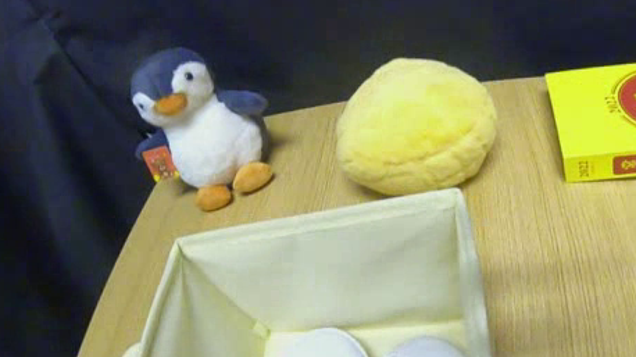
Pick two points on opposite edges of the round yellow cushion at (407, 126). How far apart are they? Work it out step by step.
Actual size ≈ 15.4 cm
Edges: (336, 126), (495, 126)
Apparent size = 495 − 336 = 159 px
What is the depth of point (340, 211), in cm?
26.6
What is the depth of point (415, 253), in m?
0.280
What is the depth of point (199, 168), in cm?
52.1
